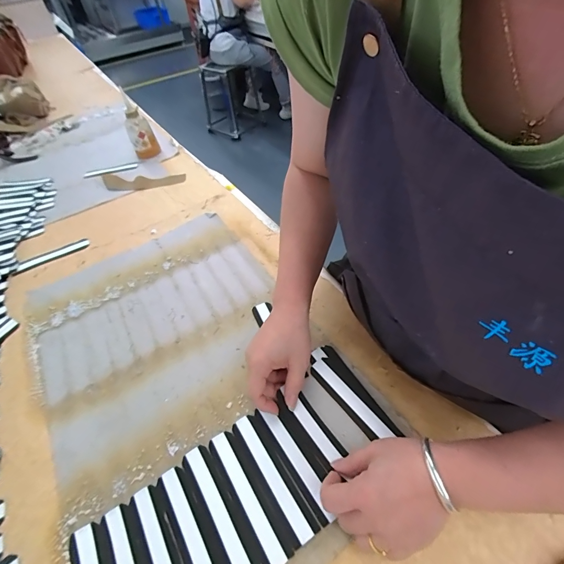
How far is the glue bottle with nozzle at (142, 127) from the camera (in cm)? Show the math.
Opposite edges: (119, 86), (151, 158)
Actual size ≈ 20.3 cm
Size in pixels = √((151 − 119)² + (158 − 86)²) = 79 px
Focal length ≈ 330 px
Depth = focal length × actual size ÷ size in pixels = 330 × 20.3 ÷ 79 = 84.8 cm
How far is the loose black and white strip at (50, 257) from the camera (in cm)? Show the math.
Opposite edges: (13, 270), (90, 241)
Actual size ≈ 16.1 cm
Size in pixels = √((90 − 13)² + (270 − 241)²) = 82 px
Depth = focal length × actual size ÷ size in pixels = 330 × 16.1 ÷ 82 = 64.8 cm
